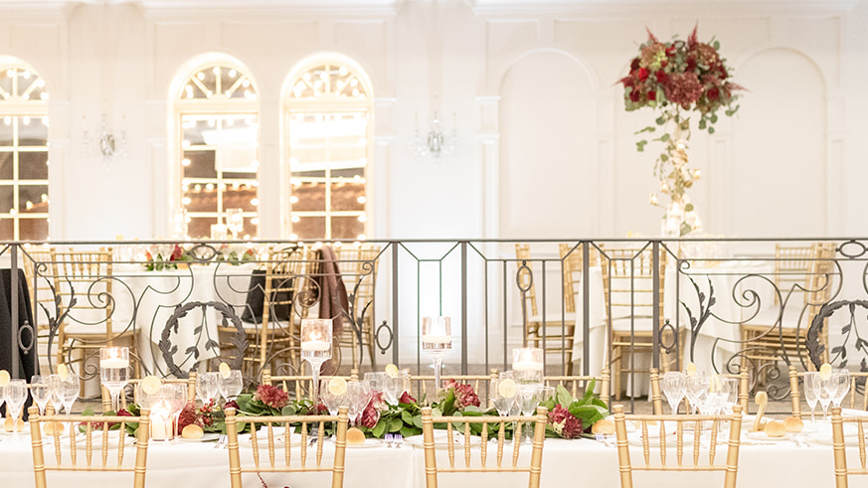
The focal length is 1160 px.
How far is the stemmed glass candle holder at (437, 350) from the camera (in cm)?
457.8
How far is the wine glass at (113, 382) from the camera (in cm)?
444.1
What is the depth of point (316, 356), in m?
4.543
